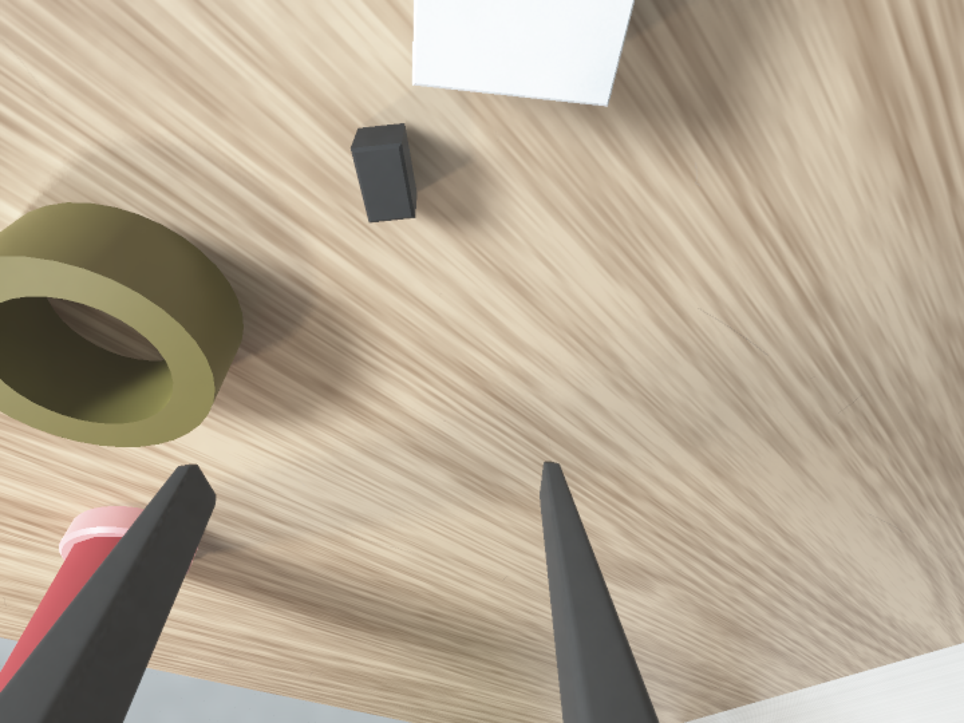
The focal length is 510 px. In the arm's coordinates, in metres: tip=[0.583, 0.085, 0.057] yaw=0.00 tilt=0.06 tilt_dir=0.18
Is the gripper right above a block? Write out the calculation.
Block: pixel (384, 172)
Spot straight below the gripper: (404, 213)
Gap right in the picture ≈ -0.004 m
Gap up in the picture ≈ 0.030 m
Picture right, in the arm's axes = (cos(yaw), sin(yaw)) = (cos(0.00), sin(0.00)) = (1.000, 0.000)
Picture up, in the arm's axes = (-sin(yaw), cos(yaw)) = (0.000, 1.000)
Move = gap right · picture right + gap up · picture up = -0.004 · (1.000, 0.000) + 0.030 · (0.000, 1.000) = (-0.004, 0.030) m
Target = tip + move = (0.583, 0.085) + (-0.004, 0.030) = (0.579, 0.115) m
Distance to move = √((-0.004)² + 0.030²) = 0.030 m
Lined up (within 0.02 m)? 0.030 ≥ 0.02, so no
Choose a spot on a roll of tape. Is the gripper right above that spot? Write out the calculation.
Roll of tape: pixel (130, 288)
Spot straight below the gripper: (404, 213)
Gap right in the picture ≈ -0.108 m
Gap up in the picture ≈ -0.006 m
Picture right, in the arm's axes = (cos(yaw), sin(yaw)) = (cos(0.00), sin(0.00)) = (1.000, 0.000)
Picture up, in the arm's axes = (-sin(yaw), cos(yaw)) = (0.000, 1.000)
Move = gap right · picture right + gap up · picture up = -0.108 · (1.000, 0.000) + (-0.006) · (0.000, 1.000) = (-0.108, -0.006) m
Target = tip + move = (0.583, 0.085) + (-0.108, -0.006) = (0.475, 0.079) m
Distance to move = √((-0.108)² + (-0.006)²) = 0.108 m
Lined up (within 0.02 m)? 0.108 ≥ 0.02, so no
